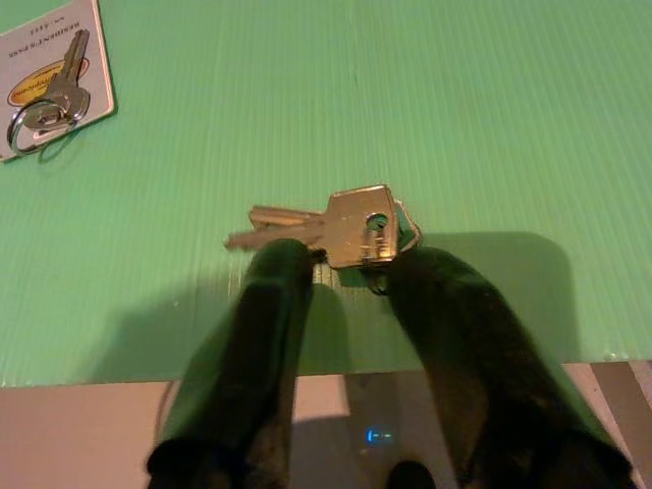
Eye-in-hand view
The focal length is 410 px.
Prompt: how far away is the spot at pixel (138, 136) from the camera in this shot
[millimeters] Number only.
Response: 144

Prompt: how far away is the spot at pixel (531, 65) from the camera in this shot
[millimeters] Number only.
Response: 125

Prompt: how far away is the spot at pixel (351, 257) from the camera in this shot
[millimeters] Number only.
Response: 102

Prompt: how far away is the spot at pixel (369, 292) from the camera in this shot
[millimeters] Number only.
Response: 107

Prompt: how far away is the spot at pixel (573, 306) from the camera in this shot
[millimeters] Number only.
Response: 96

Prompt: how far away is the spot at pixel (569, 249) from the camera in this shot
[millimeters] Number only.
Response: 101

